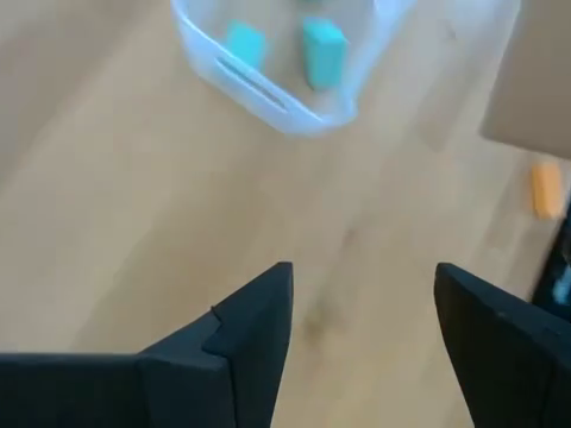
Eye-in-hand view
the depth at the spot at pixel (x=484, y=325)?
The spot at pixel (x=484, y=325) sits about 7.2 cm away.
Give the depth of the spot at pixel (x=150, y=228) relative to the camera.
It's 30.1 cm away.
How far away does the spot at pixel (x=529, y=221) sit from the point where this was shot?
42.1 cm or so.
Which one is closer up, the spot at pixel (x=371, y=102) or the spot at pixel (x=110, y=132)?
Looks like the spot at pixel (x=110, y=132).
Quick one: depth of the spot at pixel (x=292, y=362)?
Approximately 32.6 cm.
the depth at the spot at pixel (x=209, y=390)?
Maybe 5.3 cm.
